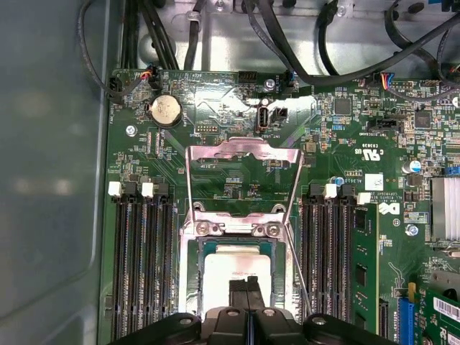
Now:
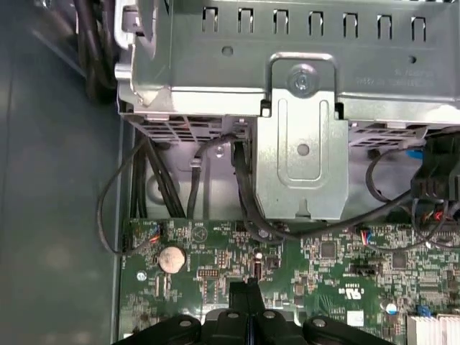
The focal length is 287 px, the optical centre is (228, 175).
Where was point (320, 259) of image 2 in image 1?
[334, 116]
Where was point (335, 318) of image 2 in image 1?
[351, 182]
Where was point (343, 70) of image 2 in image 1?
out of view
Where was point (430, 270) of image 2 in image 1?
[457, 131]
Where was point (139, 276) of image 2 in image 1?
[128, 131]
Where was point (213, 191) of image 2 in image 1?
[212, 48]
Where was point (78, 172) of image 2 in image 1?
out of view
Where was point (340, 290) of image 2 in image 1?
[356, 150]
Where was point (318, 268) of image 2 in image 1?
[332, 125]
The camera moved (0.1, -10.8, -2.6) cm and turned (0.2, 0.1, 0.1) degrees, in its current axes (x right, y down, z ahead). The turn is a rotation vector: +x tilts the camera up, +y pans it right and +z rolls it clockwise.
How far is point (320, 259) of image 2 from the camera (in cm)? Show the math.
In image 1: (334, 116)
Lens distortion: small
With the camera's turn undone = (334, 116) rotated by (-0.2, -0.1, -0.1) degrees = (333, 117)
Shift in y = 117 - 259 = -142 px
Pixels from centre = 117 - 175 = -58 px
Depth = (focal length · move down - pixels from centre · move ahead) / shift = (287 · (-10.8) - (-58) · (-2.6)) / (-142) = (-3099.6 - 150.8) / (-142) = -3250.4 / (-142) = 22.9 cm
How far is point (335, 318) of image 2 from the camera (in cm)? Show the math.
In image 1: (351, 182)
Lens distortion: small
With the camera's turn undone = (351, 182) rotated by (-0.2, -0.1, -0.1) degrees = (350, 183)
Shift in y = 183 - 318 = -135 px
Pixels from centre = 183 - 175 = 8 px
Depth = (focal length · move down - pixels from centre · move ahead) / shift = (287 · (-10.8) - 8 · (-2.6)) / (-135) = (-3099.6 - (-20.8)) / (-135) = -3078.8 / (-135) = 22.8 cm
